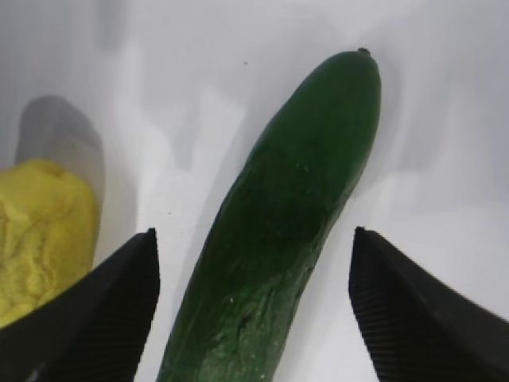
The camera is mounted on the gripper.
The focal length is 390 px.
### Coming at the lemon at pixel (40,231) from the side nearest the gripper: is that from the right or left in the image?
Right.

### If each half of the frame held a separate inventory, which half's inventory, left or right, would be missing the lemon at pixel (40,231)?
Right.

